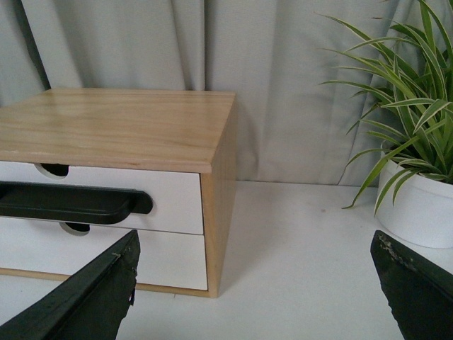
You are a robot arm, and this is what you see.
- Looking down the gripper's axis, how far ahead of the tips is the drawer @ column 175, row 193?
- 16.3 cm or so.
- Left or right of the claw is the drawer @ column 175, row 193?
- Should be left.
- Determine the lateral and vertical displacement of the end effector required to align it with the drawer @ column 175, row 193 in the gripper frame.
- Go 6.1 cm left and 9.1 cm down.
